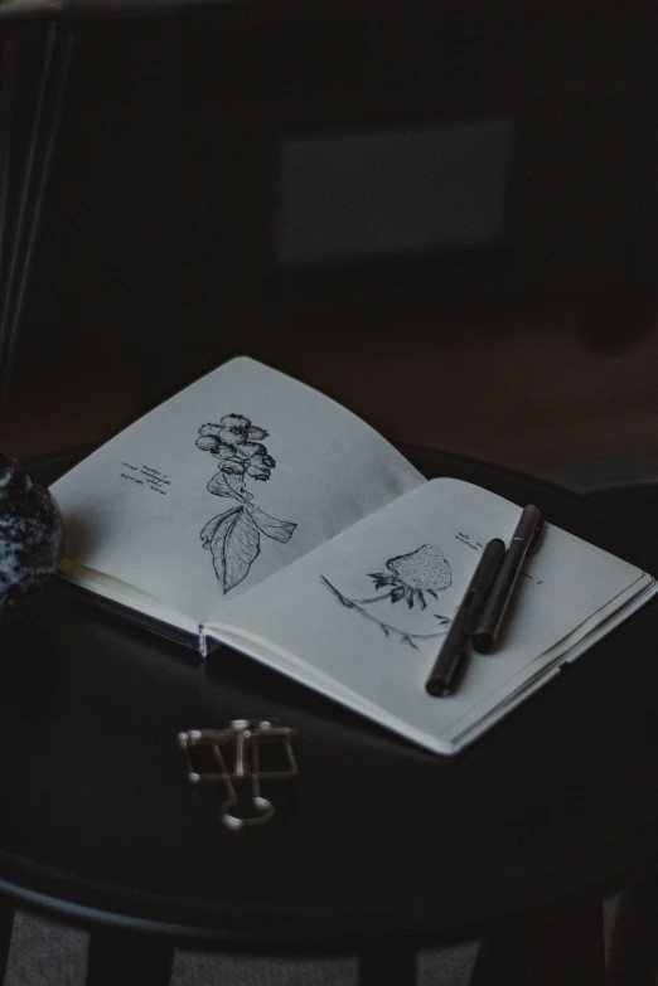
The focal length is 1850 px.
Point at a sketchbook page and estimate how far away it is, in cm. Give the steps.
Position in the image: (415, 603)
Edges: (211, 630), (638, 573)
Apparent size = √((638 − 211)² + (630 − 573)²) = 431 px
Real size ≈ 23.7 cm
Depth = focal length × real size ÷ apparent size = 1850 × 23.7 ÷ 431 = 101.7 cm
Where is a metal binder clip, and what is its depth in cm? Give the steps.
Position in the image: (242, 765)
Edges: (222, 729), (267, 820)
Apparent size = √((267 − 222)² + (820 − 729)²) = 102 px
Real size ≈ 5.1 cm
Depth = focal length × real size ÷ apparent size = 1850 × 5.1 ÷ 102 = 92.5 cm
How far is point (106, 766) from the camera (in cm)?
92.7
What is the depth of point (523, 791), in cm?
91.7
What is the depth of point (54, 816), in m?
0.896
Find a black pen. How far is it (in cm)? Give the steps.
Position in the image: (464, 623)
Edges: (435, 695), (499, 538)
Apparent size = √((499 − 435)² + (695 − 538)²) = 170 px
Real size ≈ 9.0 cm
Depth = focal length × real size ÷ apparent size = 1850 × 9.0 ÷ 170 = 97.9 cm
